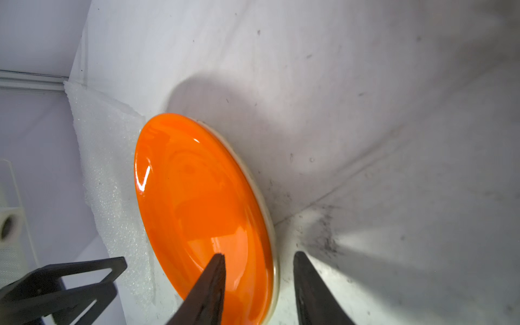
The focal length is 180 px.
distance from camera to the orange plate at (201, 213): 141 millimeters
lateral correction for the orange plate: left
